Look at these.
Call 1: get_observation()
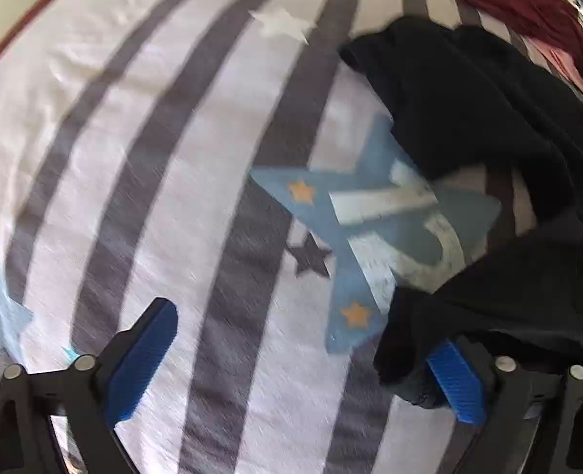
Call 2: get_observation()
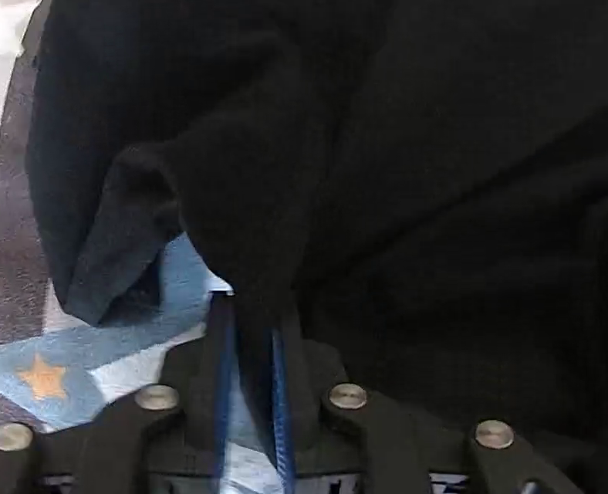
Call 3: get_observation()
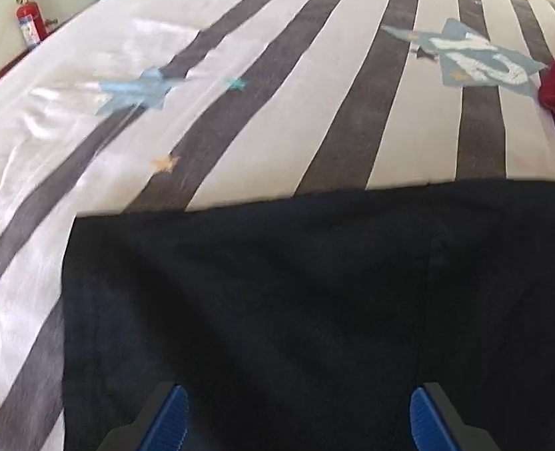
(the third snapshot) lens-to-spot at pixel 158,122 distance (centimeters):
32.8
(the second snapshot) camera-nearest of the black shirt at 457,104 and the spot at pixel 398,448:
spot at pixel 398,448
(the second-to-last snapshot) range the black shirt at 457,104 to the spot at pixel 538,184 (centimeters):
4.3
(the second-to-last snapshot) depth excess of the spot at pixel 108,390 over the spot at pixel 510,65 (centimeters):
2.8
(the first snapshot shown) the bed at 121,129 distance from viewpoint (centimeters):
24.2
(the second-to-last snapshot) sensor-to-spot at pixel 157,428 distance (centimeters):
7.3
